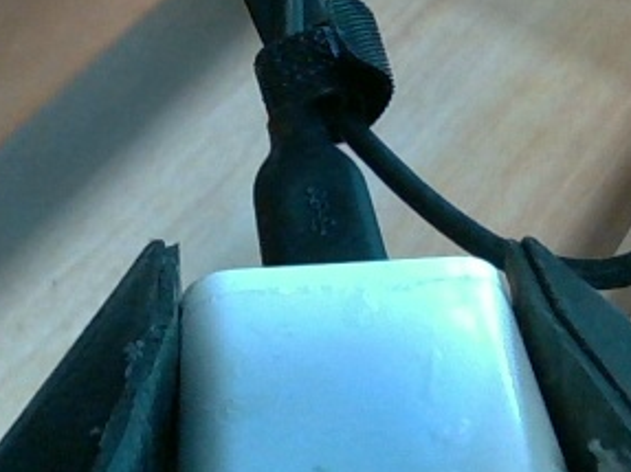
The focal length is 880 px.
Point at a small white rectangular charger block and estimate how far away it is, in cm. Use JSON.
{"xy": [370, 468], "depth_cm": 7.5}
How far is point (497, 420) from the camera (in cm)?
7.7
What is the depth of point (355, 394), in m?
0.080
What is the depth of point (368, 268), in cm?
8.8
